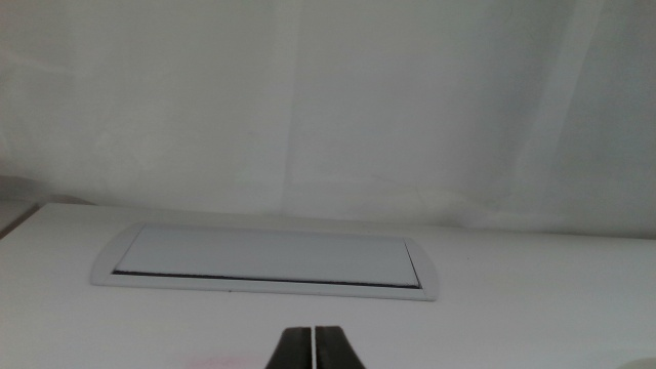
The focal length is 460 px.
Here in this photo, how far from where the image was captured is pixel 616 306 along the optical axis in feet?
1.509

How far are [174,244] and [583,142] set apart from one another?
0.482 meters

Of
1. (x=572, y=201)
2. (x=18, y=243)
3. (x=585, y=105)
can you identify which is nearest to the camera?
(x=18, y=243)

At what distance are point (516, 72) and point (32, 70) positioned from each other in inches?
20.37

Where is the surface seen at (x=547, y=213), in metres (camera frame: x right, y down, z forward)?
(0.277, 0.035, 0.601)

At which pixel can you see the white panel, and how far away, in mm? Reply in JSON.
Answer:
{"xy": [267, 258], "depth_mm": 479}

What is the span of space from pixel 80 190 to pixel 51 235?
0.286 ft

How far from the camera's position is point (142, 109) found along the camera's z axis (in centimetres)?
51.3

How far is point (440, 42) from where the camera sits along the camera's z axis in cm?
49.0

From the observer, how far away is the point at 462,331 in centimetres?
40.6

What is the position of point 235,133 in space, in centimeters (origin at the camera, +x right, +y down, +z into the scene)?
(-11.1, -6.0, 52.7)

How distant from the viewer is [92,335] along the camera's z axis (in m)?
0.360

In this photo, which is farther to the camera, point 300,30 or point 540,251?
point 540,251

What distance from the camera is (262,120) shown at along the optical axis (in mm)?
520

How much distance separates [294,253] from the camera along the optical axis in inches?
19.38

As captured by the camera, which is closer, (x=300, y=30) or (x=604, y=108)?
(x=300, y=30)

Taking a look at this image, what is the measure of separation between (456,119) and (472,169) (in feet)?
0.231

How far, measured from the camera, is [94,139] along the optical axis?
52.9cm
